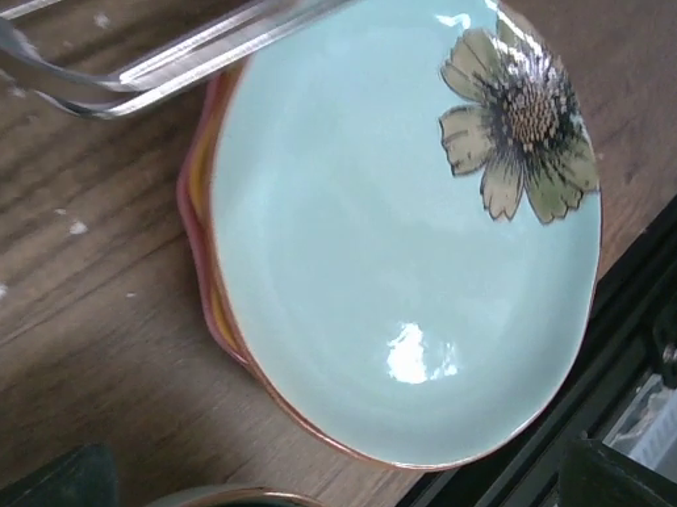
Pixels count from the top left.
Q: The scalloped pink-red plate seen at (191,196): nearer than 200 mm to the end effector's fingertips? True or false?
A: true
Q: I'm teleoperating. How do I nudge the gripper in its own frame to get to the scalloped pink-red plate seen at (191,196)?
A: left 47 mm; up 28 mm; forward 91 mm
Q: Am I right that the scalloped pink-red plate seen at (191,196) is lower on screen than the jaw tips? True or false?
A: false
